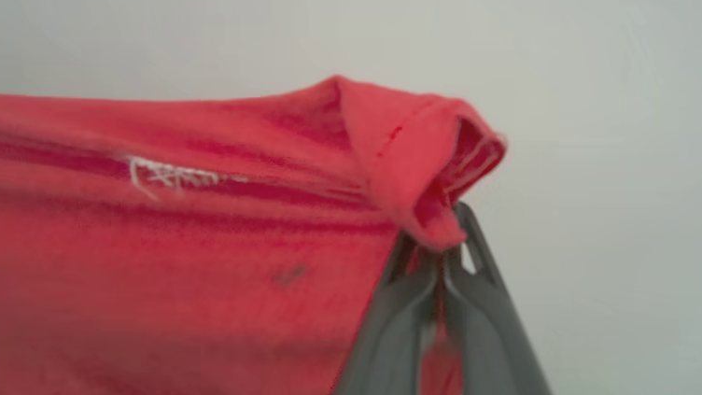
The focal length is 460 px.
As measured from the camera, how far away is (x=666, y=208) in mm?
343

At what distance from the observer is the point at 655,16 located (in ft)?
0.971

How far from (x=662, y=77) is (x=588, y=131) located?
0.068 metres

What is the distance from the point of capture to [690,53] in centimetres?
29.7

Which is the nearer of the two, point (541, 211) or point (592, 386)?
point (541, 211)

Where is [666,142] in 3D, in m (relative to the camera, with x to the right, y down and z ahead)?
(0.251, -0.044, 0.324)

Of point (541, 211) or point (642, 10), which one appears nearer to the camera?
point (642, 10)

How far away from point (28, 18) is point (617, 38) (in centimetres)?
45.6

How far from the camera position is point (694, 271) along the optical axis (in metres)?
0.356

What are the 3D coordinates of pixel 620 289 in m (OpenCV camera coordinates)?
(0.245, 0.085, 0.381)

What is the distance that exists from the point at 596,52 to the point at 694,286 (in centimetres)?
23.2

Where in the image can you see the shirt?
(76, 249)

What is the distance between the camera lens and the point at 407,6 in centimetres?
33.4

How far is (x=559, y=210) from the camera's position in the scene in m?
0.363

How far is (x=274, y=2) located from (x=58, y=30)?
176 millimetres

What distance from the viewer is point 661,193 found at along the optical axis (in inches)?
13.37

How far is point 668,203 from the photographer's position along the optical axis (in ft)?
1.117

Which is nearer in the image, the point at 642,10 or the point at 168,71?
the point at 642,10
